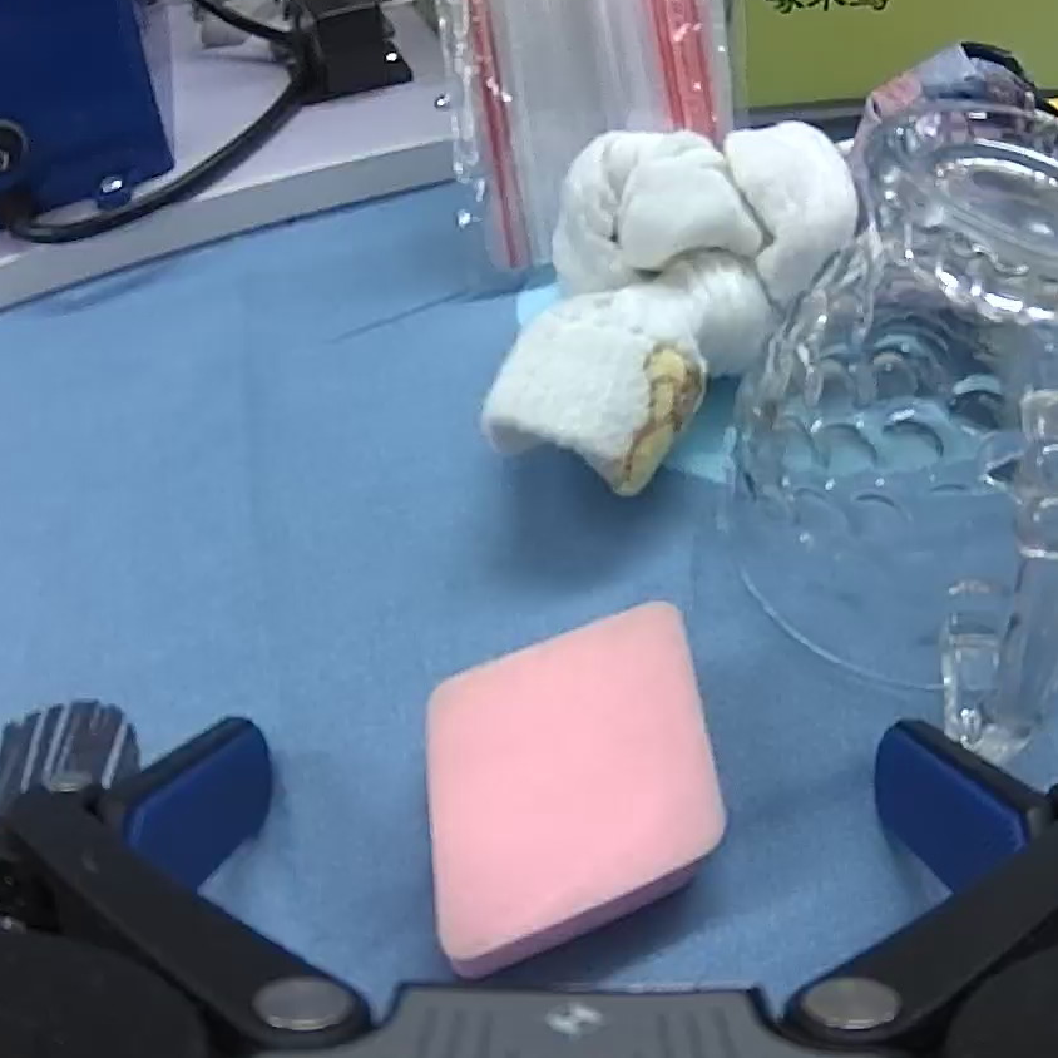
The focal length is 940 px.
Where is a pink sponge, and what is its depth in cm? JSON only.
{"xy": [569, 754], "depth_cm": 13.1}
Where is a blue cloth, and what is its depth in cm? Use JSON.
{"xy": [214, 481], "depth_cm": 19.3}
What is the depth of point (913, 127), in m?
0.13
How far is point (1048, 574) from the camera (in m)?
0.11
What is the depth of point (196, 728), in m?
0.15
